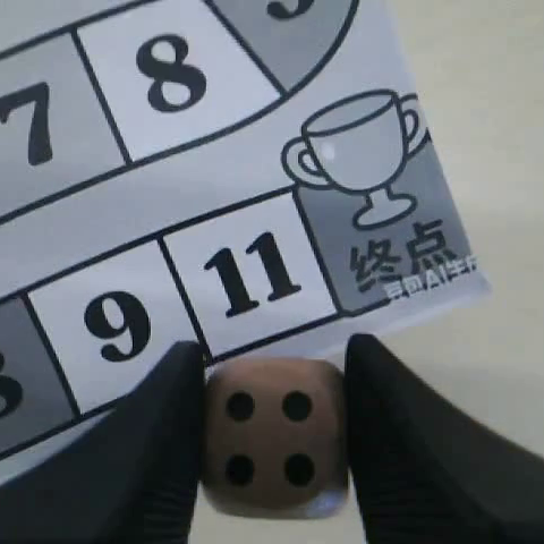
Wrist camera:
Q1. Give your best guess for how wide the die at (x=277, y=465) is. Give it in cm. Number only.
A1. 2.7

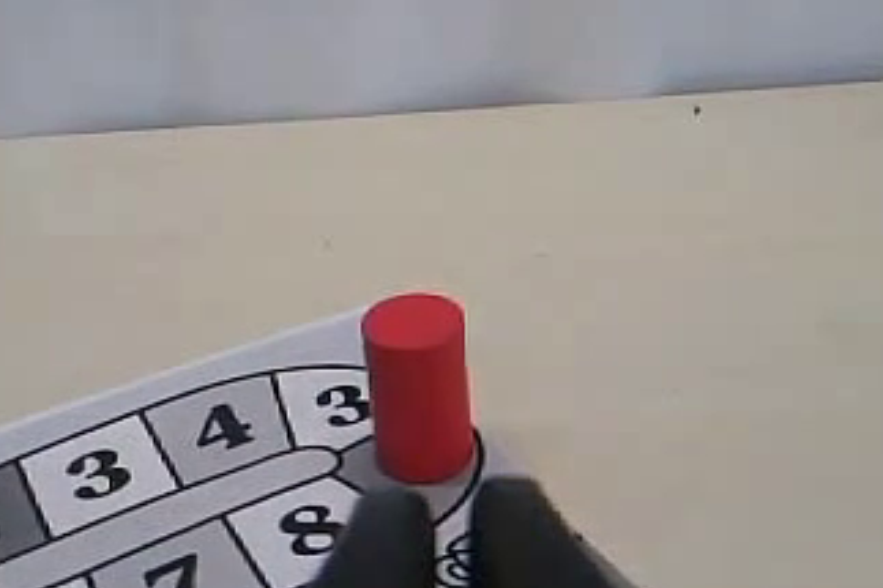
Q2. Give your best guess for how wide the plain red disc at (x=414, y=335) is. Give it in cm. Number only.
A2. 3.2

